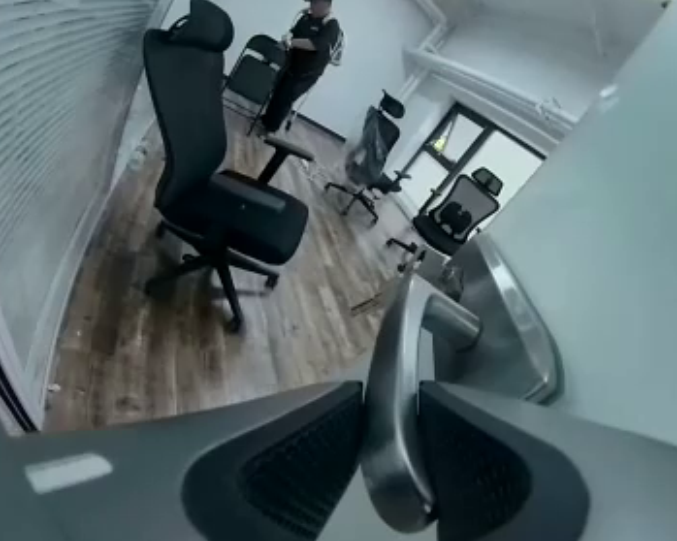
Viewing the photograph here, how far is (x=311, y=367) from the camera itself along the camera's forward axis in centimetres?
132.0

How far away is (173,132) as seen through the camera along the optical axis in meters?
0.813

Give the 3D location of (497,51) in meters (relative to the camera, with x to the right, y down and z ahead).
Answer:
(1.803, -2.592, 2.530)

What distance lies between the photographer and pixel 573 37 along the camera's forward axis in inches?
70.90

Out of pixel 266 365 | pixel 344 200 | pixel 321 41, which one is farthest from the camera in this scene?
pixel 344 200

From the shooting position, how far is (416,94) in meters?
3.651

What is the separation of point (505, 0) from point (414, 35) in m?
1.299

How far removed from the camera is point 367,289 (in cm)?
197.8

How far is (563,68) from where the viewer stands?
1.939 metres

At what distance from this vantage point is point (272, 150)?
2695mm

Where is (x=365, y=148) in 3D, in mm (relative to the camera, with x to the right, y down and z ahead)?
(212, -1039, 2333)

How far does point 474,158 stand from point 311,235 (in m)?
2.431

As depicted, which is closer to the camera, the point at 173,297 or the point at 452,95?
the point at 173,297

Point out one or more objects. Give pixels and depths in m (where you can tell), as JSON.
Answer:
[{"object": "steel handle", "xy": [396, 367]}, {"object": "person", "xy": [311, 37], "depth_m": 2.038}]

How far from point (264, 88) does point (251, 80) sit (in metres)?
0.150

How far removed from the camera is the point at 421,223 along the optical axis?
2352 mm

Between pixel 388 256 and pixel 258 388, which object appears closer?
pixel 258 388

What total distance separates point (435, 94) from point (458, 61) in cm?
55.5
